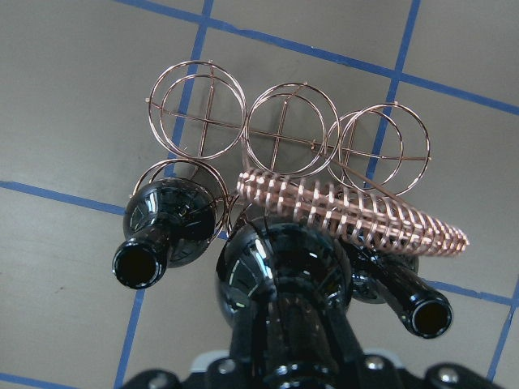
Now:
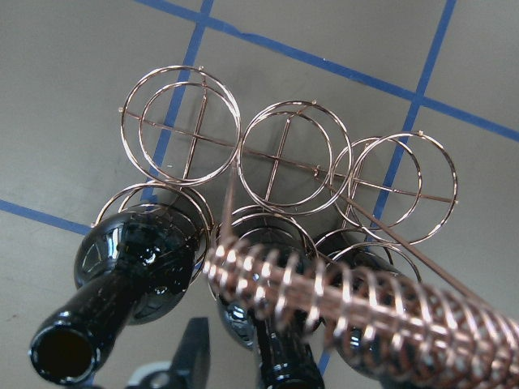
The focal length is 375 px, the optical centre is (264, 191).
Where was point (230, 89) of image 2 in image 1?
[235, 77]
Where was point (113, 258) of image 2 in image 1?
[154, 211]
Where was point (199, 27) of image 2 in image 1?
[201, 28]
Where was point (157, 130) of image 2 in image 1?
[173, 118]
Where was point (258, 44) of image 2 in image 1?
[254, 38]
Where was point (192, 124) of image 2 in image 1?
[203, 111]
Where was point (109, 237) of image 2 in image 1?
[147, 200]
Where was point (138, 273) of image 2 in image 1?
[176, 222]
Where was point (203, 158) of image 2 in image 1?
[214, 140]
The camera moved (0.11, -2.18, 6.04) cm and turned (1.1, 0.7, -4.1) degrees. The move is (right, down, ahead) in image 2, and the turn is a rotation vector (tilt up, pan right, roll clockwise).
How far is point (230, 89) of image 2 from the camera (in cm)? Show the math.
Same point in image 1: (235, 77)
Lens distortion: small
Without the rotation = (235, 77) rotated by (-1.1, -0.7, 4.1) degrees = (239, 83)
Disparity in x = 239 - 230 = 9 px, too small to triangulate
Depth ~ 38.1 cm
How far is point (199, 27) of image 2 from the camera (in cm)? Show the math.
Same point in image 1: (201, 28)
Lens distortion: small
Without the rotation = (201, 28) rotated by (-1.1, -0.7, 4.1) degrees = (208, 32)
Disparity in x = 208 - 199 = 9 px, too small to triangulate
Depth ~ 37.3 cm
